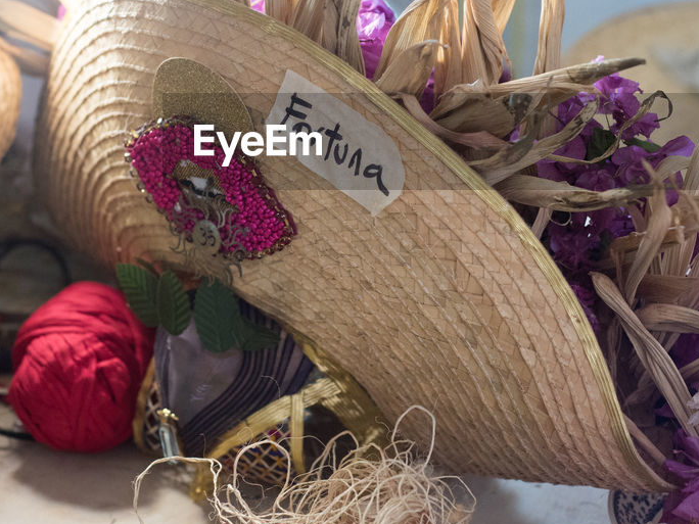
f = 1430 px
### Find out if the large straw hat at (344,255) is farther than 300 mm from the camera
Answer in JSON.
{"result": true}

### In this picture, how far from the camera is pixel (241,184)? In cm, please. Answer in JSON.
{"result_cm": 73.9}

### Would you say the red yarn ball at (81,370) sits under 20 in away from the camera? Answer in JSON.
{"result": false}

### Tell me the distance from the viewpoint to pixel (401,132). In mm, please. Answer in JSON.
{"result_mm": 685}

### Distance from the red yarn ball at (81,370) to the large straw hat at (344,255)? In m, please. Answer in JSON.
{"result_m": 0.192}

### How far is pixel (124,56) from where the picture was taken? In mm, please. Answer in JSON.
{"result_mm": 782}

